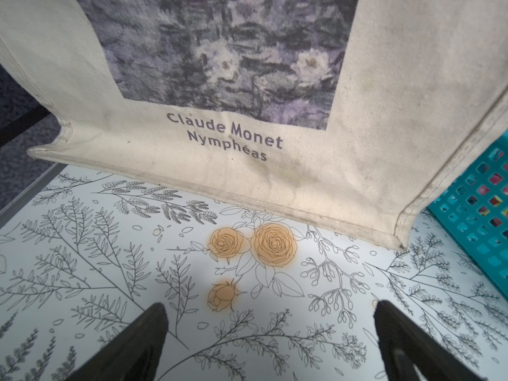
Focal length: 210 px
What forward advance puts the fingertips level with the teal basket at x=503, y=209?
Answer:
0.084 m
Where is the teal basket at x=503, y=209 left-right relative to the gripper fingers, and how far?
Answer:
right 0.189 m
